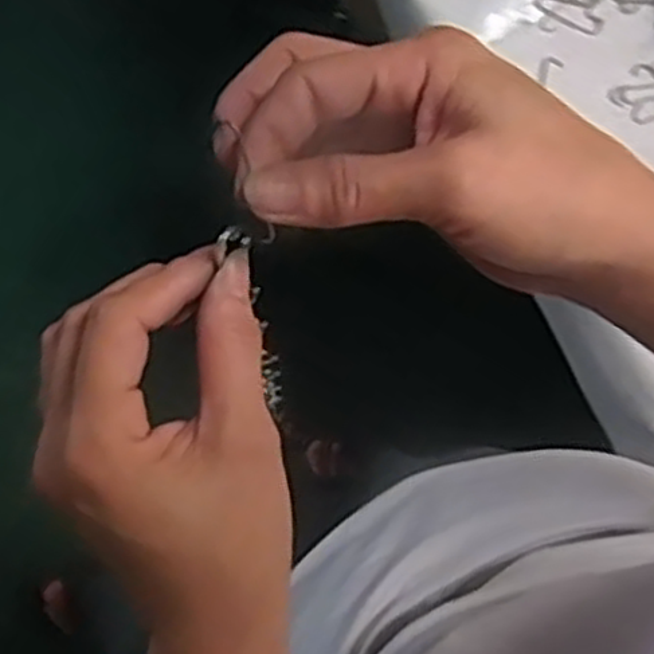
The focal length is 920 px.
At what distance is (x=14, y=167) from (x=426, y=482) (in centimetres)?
97.9

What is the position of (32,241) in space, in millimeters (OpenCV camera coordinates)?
(-425, -125, 1284)

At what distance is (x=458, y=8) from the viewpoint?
55.8 cm

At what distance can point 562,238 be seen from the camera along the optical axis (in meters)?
0.254

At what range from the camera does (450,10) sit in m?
0.558

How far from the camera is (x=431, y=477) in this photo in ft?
1.560

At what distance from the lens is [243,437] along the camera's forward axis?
0.265 m

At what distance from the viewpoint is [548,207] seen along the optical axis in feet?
0.822

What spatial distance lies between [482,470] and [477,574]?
0.266 feet

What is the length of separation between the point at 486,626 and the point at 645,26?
0.390 metres

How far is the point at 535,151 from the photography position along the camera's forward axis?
0.249m

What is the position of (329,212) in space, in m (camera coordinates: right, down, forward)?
(0.000, -0.032, 0.255)

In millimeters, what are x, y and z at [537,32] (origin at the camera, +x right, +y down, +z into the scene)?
(124, -177, 564)

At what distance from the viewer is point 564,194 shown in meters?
0.251

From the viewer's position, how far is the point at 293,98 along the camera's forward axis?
261mm
